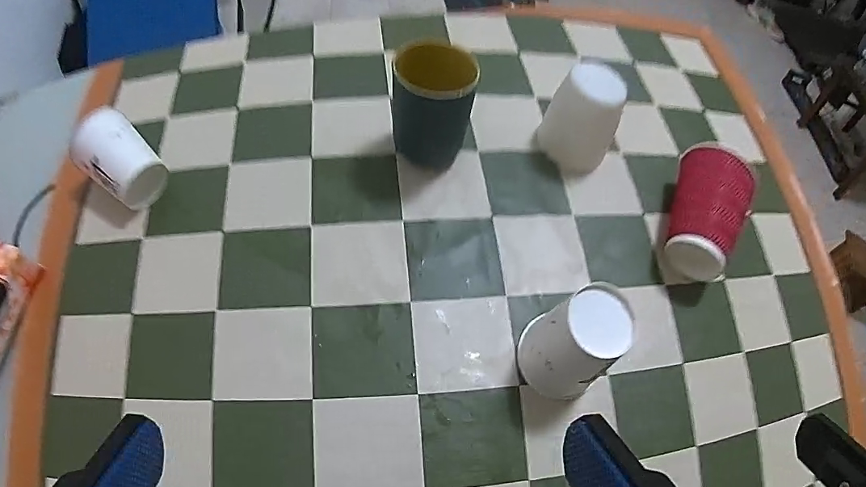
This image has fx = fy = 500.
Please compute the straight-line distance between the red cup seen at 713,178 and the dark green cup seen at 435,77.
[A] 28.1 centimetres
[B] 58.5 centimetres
A
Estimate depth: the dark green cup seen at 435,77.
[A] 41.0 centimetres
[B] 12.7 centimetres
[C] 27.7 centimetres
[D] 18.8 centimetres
A
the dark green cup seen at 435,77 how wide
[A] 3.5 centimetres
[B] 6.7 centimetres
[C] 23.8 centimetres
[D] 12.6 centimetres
B
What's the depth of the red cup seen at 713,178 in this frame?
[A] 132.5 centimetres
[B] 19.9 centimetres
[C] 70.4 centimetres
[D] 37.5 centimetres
D
